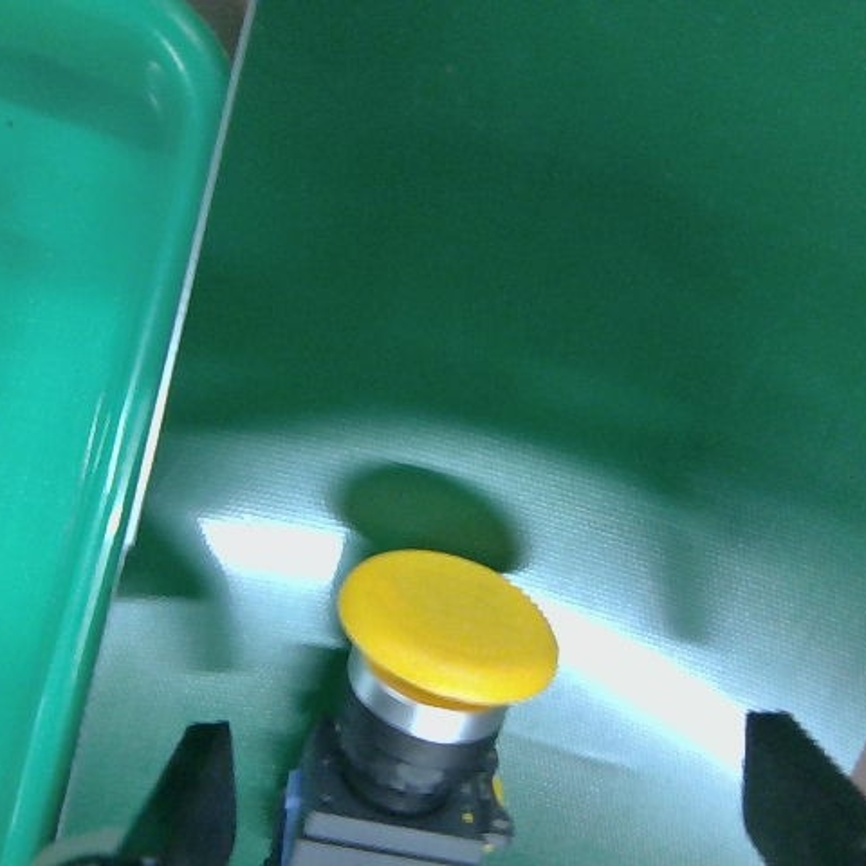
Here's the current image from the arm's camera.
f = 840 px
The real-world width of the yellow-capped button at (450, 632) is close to 3.7 centimeters.
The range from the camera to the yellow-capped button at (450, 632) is 14.0 centimeters.
